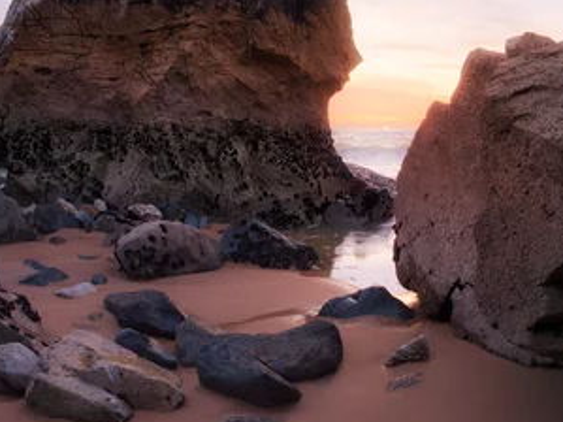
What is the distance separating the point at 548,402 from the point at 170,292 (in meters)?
3.12

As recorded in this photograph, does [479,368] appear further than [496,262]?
Yes

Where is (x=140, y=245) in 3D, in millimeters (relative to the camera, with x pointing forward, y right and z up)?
(5803, -1042, -251)

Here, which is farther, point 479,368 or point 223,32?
point 223,32

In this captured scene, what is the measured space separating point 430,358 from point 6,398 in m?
1.81

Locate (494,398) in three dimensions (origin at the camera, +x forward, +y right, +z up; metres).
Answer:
(2.98, 0.85, -0.75)

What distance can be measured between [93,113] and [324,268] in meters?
5.05

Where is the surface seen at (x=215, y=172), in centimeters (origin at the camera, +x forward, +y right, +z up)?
(1026, -87, 53)

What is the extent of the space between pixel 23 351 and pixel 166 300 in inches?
49.1

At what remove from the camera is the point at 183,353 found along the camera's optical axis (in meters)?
3.88

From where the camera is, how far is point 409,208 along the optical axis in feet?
13.8

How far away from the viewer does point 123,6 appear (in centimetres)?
1030

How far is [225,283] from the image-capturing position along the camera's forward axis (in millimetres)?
5701

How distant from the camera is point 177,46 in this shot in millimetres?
10283

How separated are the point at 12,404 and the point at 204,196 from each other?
7.15 m

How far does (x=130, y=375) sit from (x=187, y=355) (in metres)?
0.63

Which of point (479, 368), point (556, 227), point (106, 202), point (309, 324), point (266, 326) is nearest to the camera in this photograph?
point (556, 227)

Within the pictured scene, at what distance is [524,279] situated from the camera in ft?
8.12

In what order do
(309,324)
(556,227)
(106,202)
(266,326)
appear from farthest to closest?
1. (106,202)
2. (266,326)
3. (309,324)
4. (556,227)

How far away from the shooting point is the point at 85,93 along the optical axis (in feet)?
35.1

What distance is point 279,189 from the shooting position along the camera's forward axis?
10.4 metres

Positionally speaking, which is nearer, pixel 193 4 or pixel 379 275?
pixel 379 275

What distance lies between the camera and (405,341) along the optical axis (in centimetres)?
387
